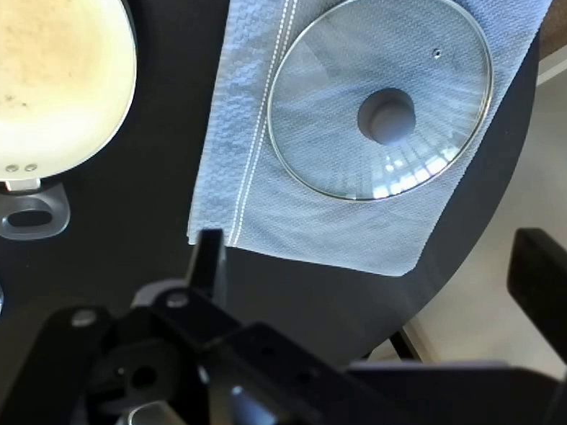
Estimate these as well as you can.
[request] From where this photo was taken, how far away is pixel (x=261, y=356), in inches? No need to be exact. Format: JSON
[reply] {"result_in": 4}
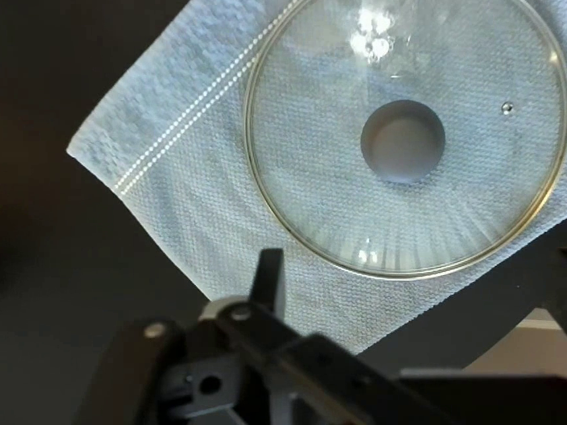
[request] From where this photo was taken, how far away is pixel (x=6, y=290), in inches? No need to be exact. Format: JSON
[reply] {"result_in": 21}
